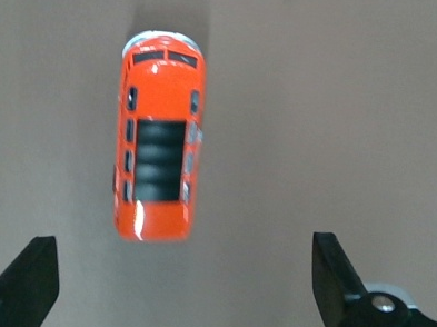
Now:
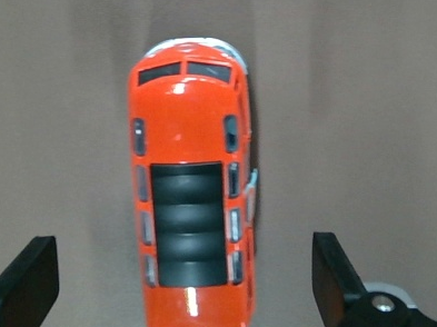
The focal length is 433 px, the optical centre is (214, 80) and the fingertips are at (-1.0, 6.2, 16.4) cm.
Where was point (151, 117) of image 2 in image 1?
[142, 87]
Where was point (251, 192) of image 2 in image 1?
[199, 142]
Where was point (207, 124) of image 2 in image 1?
[180, 95]
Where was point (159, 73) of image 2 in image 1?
[148, 57]
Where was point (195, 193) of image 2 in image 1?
[165, 139]
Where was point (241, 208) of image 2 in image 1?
[193, 152]
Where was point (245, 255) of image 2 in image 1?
[192, 183]
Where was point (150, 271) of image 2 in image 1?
[127, 190]
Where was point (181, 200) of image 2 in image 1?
[155, 143]
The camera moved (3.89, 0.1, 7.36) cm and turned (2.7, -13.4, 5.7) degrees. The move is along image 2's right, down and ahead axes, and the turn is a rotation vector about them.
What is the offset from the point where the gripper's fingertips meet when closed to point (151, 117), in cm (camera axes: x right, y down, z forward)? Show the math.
Match in image 1: (142, 87)
Lens distortion: small
With the camera's turn undone = (142, 87) rotated by (-2.7, 13.4, -5.7) degrees = (246, 109)
Parallax in x = 246 - 151 = 95 px
Pixels from centre = 246 - 214 = 32 px
Depth = (focal length * move right - pixels from centre * move ahead) / parallax = (433 * 3.89 - 32 * 7.36) / 95 = (1684.37 - 235.52) / 95 = 1448.85 / 95 = 15.3 cm
Right of the camera = (x - centre x) * depth / focal length = (151 - 214) * 15.3 / 433 = -2.2 cm
Down from the camera = (y - centre y) * depth / focal length = (117 - 80) * 15.3 / 433 = 1.3 cm
From the fingertips = (right, down, depth) - fingertips = (-2.2, 1.3, 15.3) - (-1.0, 6.2, 16.4) = (-1.2, -4.9, -1.1) cm
Would closing now pinch that exact spot? no
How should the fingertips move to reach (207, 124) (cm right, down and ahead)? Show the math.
Match in image 1: (180, 95)
Lens distortion: small
With the camera's turn undone = (180, 95) rotated by (-2.7, 13.4, -5.7) degrees = (285, 114)
Parallax in x = 285 - 207 = 78 px
Pixels from centre = 285 - 214 = 71 px
Depth = (focal length * move right - pixels from centre * move ahead) / parallax = (433 * 3.89 - 71 * 7.36) / 78 = (1684.37 - 522.56) / 78 = 1161.81 / 78 = 14.9 cm
Right of the camera = (x - centre x) * depth / focal length = (207 - 214) * 14.9 / 433 = -0.2 cm
Down from the camera = (y - centre y) * depth / focal length = (124 - 80) * 14.9 / 433 = 1.5 cm
From the fingertips = (right, down, depth) - fingertips = (-0.2, 1.5, 14.9) - (-1.0, 6.2, 16.4) = (0.8, -4.7, -1.5) cm
Would closing now pinch that exact spot? no
